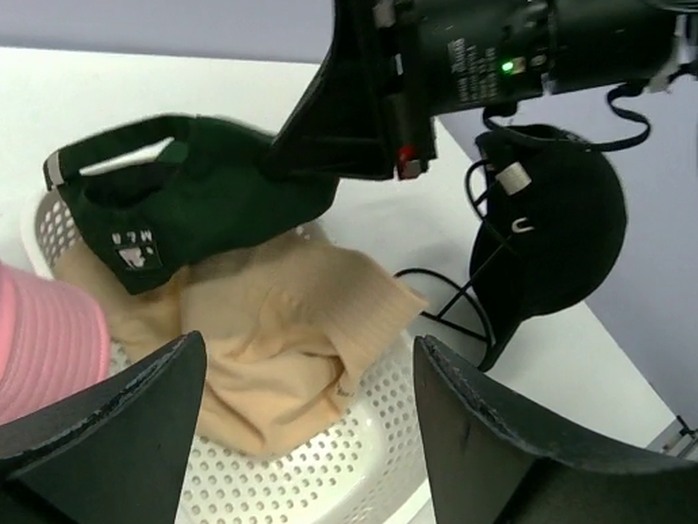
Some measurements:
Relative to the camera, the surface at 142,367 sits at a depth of 4.3 inches.
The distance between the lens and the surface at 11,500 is 2.2 inches.
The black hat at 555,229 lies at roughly 17.1 inches from the camera.
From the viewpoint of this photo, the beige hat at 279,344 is 16.2 inches away.
